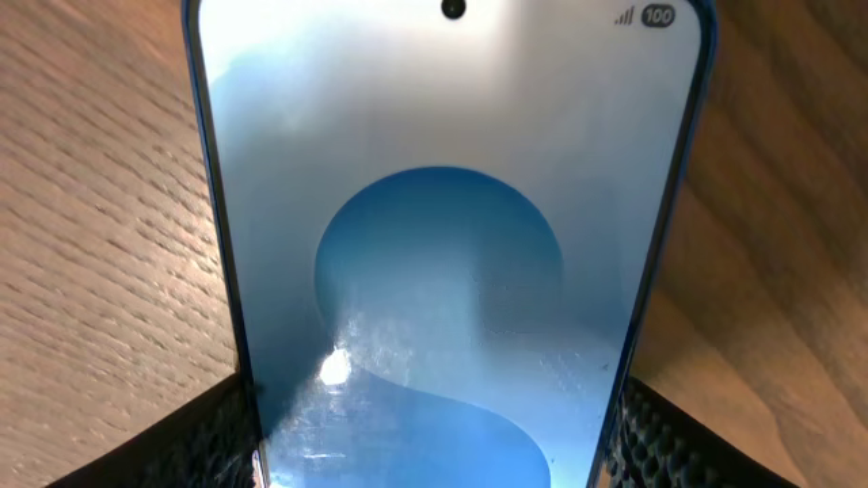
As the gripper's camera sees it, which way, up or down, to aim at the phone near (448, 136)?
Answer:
up
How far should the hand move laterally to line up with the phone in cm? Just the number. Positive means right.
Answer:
0.3
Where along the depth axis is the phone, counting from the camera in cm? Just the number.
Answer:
6.8
